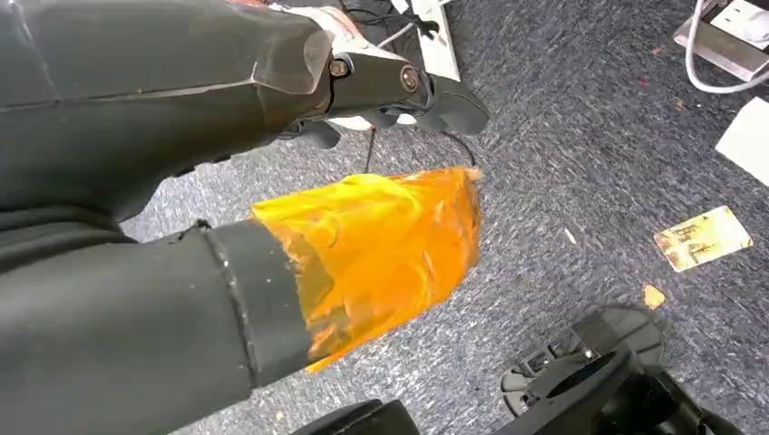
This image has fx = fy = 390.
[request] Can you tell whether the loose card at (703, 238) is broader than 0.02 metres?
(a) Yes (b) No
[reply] (a) Yes
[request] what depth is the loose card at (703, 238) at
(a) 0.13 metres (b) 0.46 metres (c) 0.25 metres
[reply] (b) 0.46 metres
